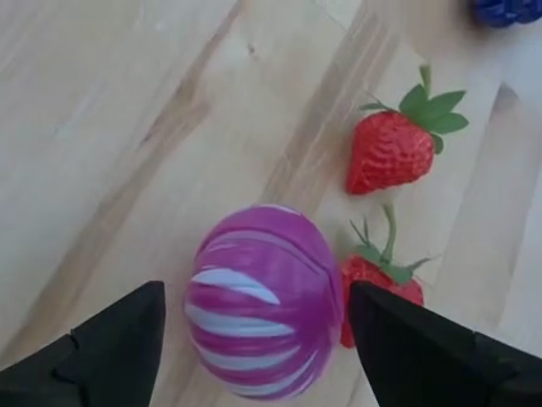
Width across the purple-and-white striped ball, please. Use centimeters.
4.2
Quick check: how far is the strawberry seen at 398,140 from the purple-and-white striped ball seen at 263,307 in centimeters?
9.3
